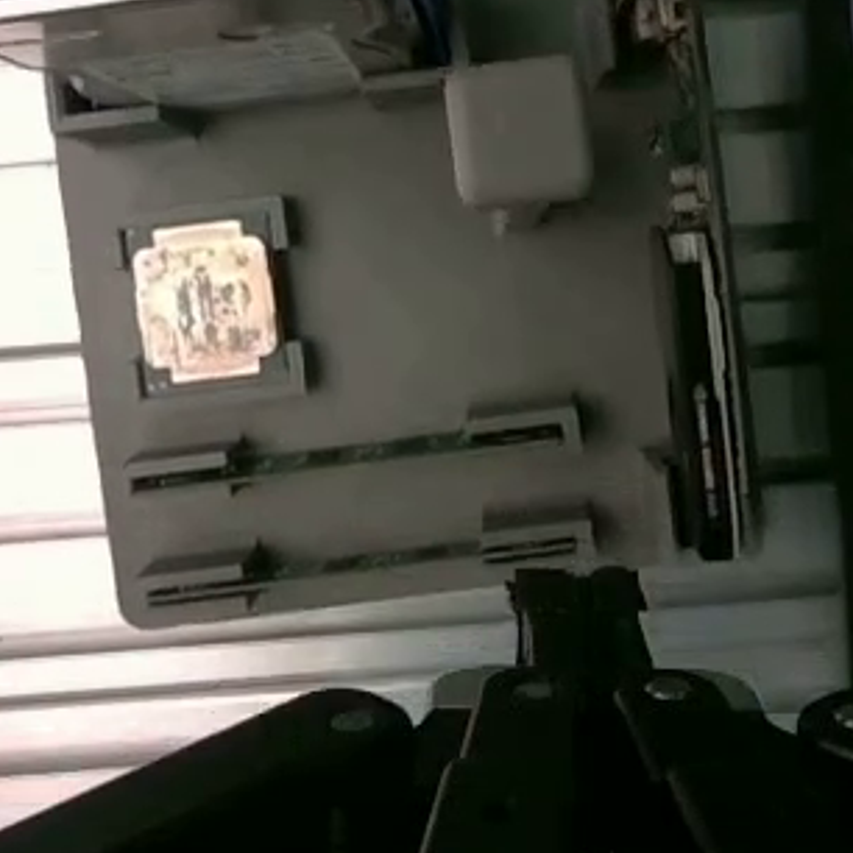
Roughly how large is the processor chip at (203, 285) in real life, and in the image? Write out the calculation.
Physical span ≈ 5.1 cm
Opposite edges: (196, 224), (215, 381)
Apparent span = √((215 - 196)² + (381 - 224)²) = 158 px
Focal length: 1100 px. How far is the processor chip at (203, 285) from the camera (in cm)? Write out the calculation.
Distance from the camera = focal length × physical span / apparent span = 1100 × 5.1 / 158 = 35.5 cm
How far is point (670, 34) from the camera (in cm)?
28.9
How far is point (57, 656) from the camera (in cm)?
37.2
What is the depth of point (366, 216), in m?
0.361
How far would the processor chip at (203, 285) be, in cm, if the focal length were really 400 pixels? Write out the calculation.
Distance from the camera = focal length × physical span / apparent span = 400 × 5.1 / 158 = 12.9 cm
